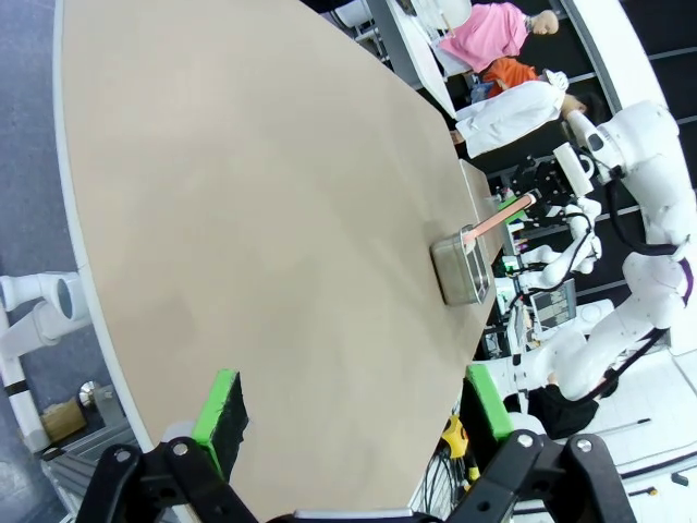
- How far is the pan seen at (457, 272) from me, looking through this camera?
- About 59.3 centimetres
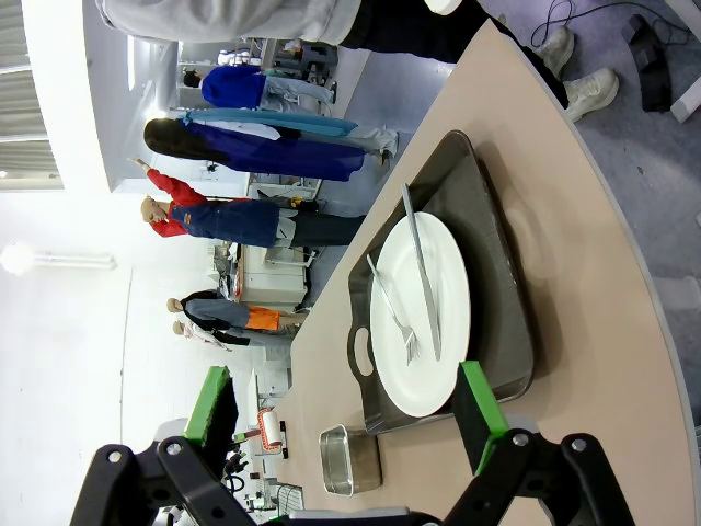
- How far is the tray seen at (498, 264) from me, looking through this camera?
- About 37.6 centimetres
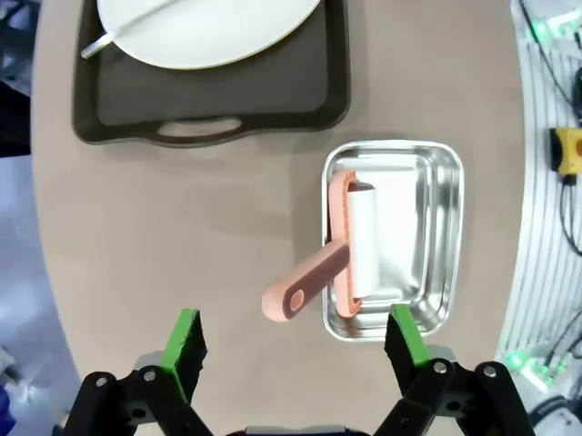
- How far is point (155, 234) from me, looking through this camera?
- About 33.9 centimetres
